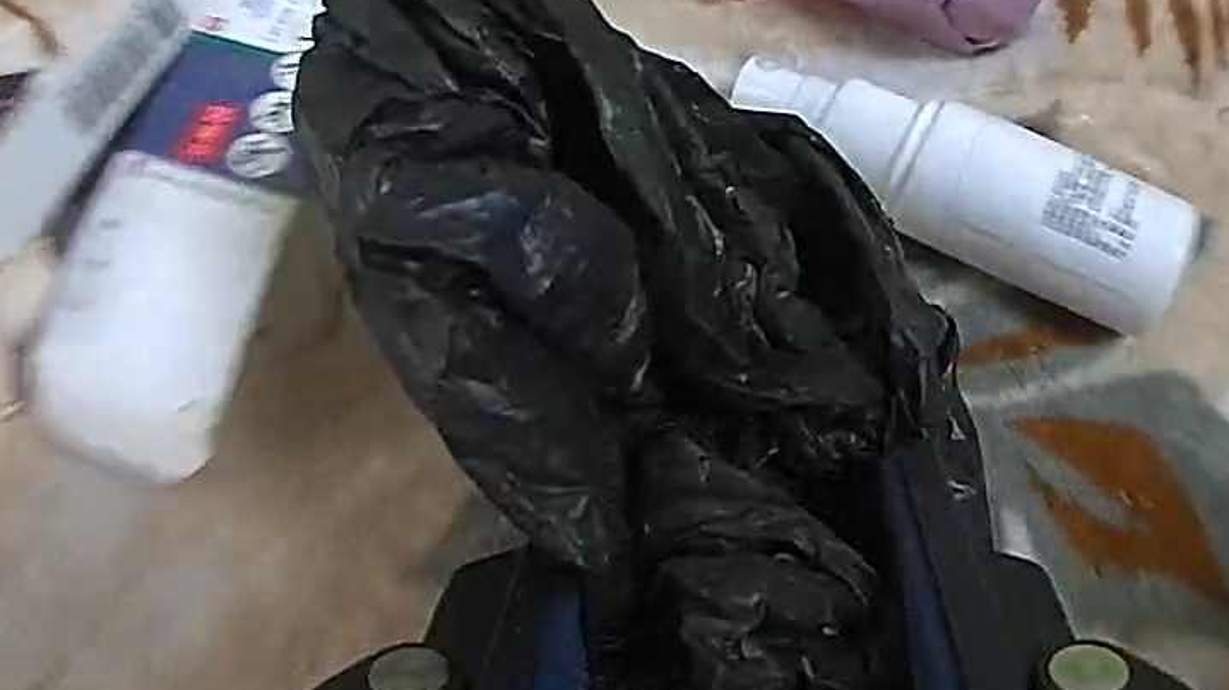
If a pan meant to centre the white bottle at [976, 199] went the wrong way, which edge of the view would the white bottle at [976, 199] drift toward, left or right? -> Right.
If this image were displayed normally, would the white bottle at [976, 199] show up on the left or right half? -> Right.
